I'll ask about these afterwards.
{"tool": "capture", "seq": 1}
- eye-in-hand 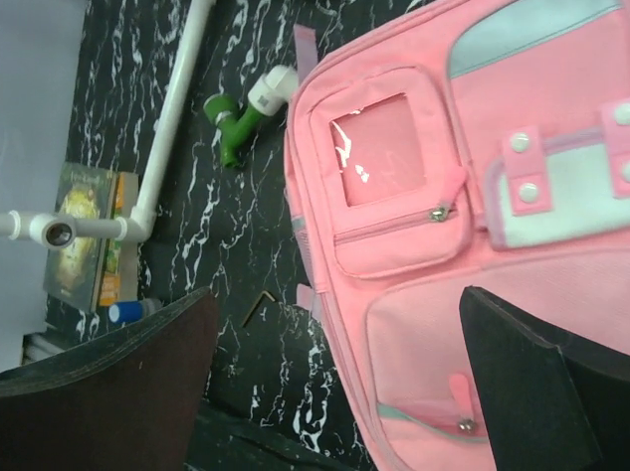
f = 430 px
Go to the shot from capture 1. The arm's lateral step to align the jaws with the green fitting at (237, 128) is 124 millimeters to the left.
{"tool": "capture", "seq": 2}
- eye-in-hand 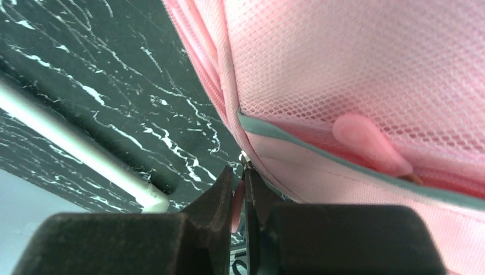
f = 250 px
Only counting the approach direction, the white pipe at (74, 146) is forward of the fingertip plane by 113 millimeters.
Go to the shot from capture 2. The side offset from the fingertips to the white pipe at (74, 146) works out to 208 millimeters to the left.
